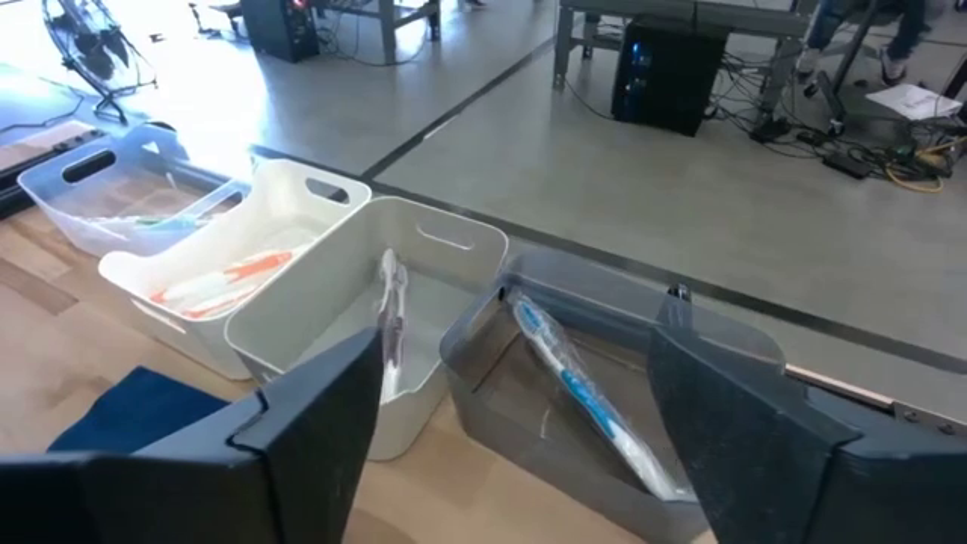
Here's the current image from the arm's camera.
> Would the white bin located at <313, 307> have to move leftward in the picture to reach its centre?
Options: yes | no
no
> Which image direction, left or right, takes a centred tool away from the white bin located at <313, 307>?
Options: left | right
right
